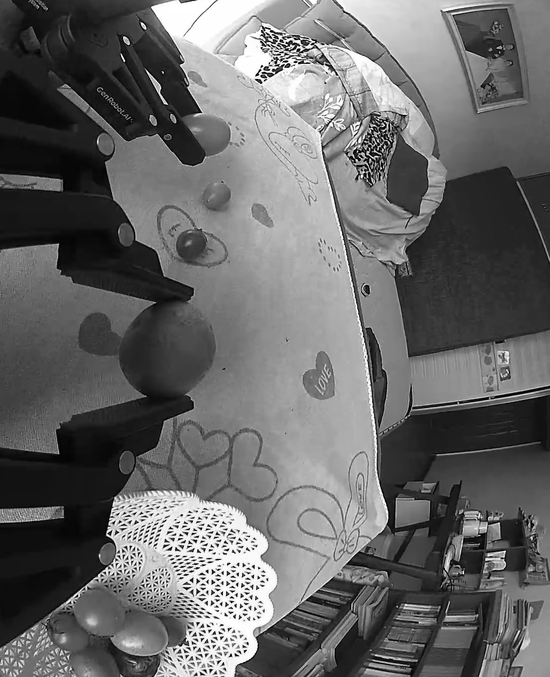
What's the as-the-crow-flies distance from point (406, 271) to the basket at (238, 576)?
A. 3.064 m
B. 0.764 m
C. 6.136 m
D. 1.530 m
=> A.
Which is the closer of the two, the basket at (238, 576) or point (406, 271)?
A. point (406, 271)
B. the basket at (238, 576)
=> B.
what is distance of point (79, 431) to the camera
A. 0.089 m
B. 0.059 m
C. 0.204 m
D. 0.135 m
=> B.
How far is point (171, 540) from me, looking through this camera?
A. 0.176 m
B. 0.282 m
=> A.
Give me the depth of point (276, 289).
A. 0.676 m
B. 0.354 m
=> B.
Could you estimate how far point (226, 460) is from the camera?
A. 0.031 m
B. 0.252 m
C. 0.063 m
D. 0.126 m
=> B.
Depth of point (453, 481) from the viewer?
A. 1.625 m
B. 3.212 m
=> B.
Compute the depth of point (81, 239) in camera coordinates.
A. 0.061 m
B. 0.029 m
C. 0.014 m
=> A.
